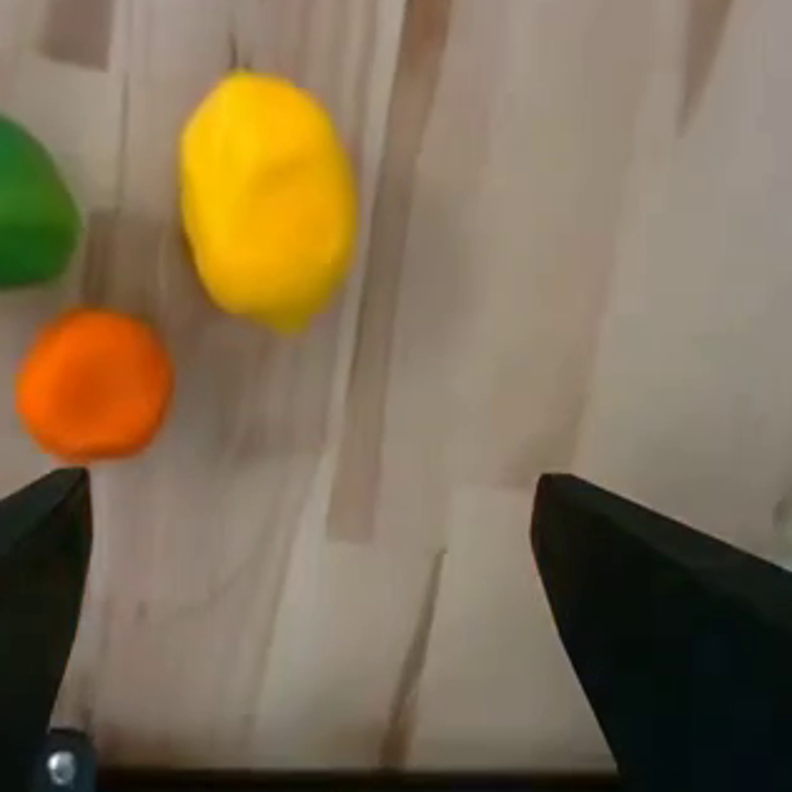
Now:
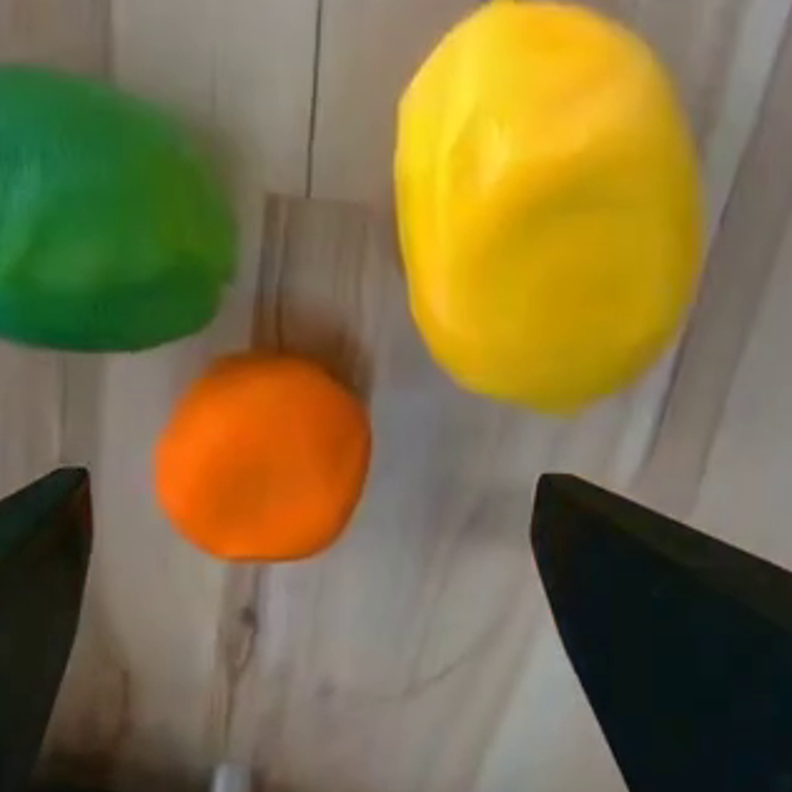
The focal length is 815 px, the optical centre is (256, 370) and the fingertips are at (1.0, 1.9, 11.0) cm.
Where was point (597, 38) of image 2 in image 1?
[293, 94]
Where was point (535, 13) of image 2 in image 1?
[259, 81]
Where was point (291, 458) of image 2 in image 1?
[121, 370]
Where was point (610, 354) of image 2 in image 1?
[319, 270]
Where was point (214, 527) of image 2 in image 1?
[65, 423]
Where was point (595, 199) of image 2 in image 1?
[301, 175]
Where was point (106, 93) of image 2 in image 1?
out of view
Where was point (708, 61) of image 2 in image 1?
[350, 139]
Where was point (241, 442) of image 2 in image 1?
[86, 357]
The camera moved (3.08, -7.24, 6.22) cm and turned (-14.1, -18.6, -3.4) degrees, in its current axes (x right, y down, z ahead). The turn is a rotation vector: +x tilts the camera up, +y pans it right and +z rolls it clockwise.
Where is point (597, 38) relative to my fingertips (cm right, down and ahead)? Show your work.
Same point in image 1: (293, 94)
Lens distortion: small
Without the rotation = (293, 94) rotated by (14.1, 18.6, 3.4) degrees = (626, -180)
Disparity in y = -180 - 38 = -218 px
Pixels from centre = -180 - 370 = -550 px
Depth = (focal length * move down - pixels from centre * move ahead) / disparity = (815 * (-7.24) - (-550) * 6.22) / (-218) = (-5900.6 - (-3421)) / (-218) = -2479.6 / (-218) = 11.4 cm
Right of the camera = (x - centre x) * depth / focal length = (597 - 256) * 11.4 / 815 = 4.8 cm
Down from the camera = (y - centre y) * depth / focal length = (38 - 370) * 11.4 / 815 = -4.6 cm
From the fingertips = (right, down, depth) - fingertips = (4.8, -4.6, 11.4) - (1.0, 1.9, 11.0) = (3.8, -6.5, 0.4) cm
Between the fingers? no
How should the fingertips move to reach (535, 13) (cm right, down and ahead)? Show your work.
Same point in image 1: (259, 81)
Lens distortion: small
Without the rotation = (259, 81) rotated by (14.1, 18.6, 3.4) degrees = (583, -193)
Disparity in y = -193 - 13 = -206 px
Pixels from centre = -193 - 370 = -563 px
Depth = (focal length * move down - pixels from centre * move ahead) / disparity = (815 * (-7.24) - (-563) * 6.22) / (-206) = (-5900.6 - (-3501.86)) / (-206) = -2398.74 / (-206) = 11.6 cm
Right of the camera = (x - centre x) * depth / focal length = (535 - 256) * 11.6 / 815 = 4.0 cm
Down from the camera = (y - centre y) * depth / focal length = (13 - 370) * 11.6 / 815 = -5.1 cm
From the fingertips = (right, down, depth) - fingertips = (4.0, -5.1, 11.6) - (1.0, 1.9, 11.0) = (3.0, -7.0, 0.6) cm
Between the fingers? no
